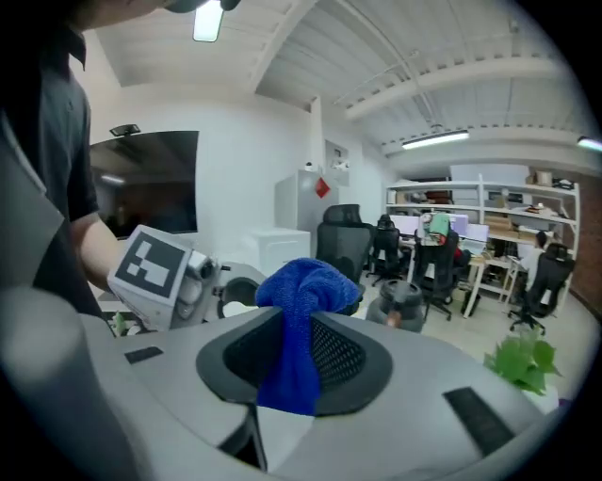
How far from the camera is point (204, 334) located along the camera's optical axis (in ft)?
0.197

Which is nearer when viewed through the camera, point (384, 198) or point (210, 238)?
point (210, 238)

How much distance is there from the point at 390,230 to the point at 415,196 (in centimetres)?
207.1

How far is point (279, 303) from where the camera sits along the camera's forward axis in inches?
4.19

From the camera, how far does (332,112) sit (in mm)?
1637

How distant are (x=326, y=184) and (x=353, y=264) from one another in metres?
0.797

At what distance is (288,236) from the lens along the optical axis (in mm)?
708

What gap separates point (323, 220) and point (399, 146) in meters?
2.988

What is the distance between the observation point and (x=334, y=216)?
1151 millimetres

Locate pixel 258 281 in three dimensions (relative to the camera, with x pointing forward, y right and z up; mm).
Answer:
(176, -55, -54)

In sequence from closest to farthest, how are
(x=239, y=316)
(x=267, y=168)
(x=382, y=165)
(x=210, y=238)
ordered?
1. (x=239, y=316)
2. (x=210, y=238)
3. (x=267, y=168)
4. (x=382, y=165)

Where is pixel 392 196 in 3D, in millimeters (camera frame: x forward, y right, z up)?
(2648, 1934, 931)

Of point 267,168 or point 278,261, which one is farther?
point 267,168

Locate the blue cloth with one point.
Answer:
(303, 282)

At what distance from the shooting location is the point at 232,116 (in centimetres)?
121.0

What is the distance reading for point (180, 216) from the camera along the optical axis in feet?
2.450

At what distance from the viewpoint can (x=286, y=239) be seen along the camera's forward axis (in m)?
0.707

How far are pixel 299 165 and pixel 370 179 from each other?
5.213ft
